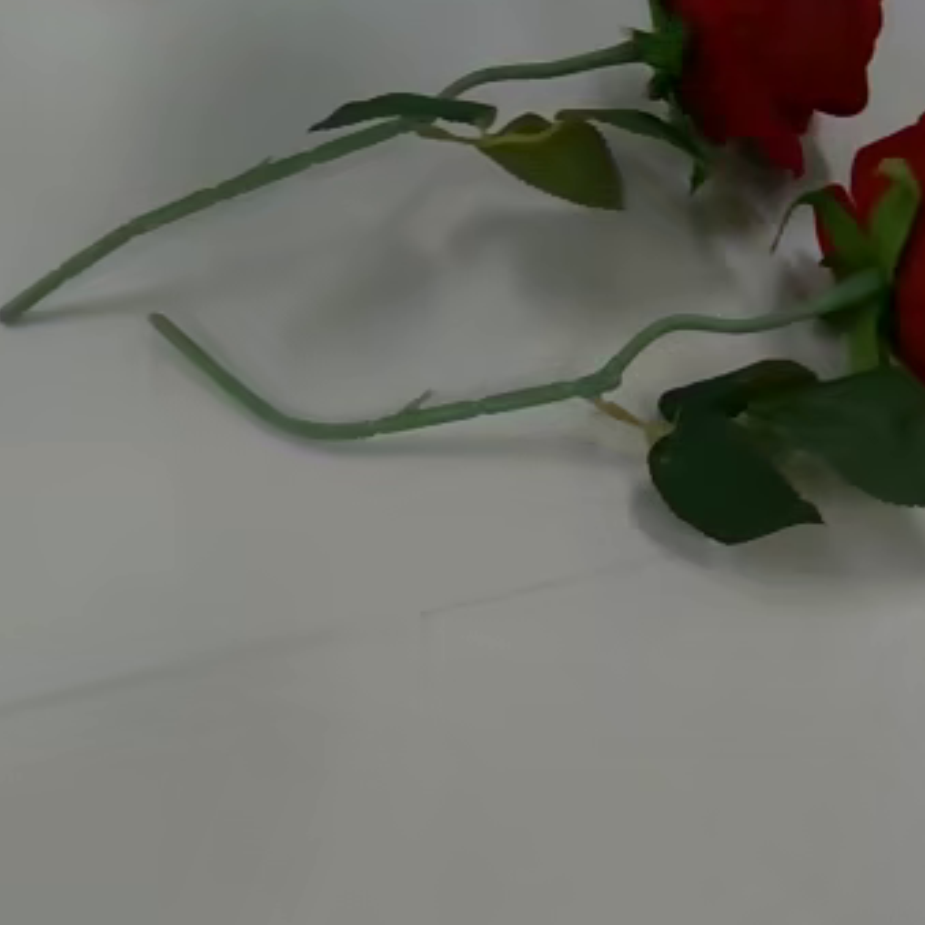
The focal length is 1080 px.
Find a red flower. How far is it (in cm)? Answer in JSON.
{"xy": [776, 20], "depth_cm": 31.0}
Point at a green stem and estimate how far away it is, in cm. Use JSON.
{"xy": [271, 170], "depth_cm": 38.5}
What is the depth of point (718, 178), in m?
0.36
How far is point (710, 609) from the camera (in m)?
0.31
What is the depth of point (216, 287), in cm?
37.1
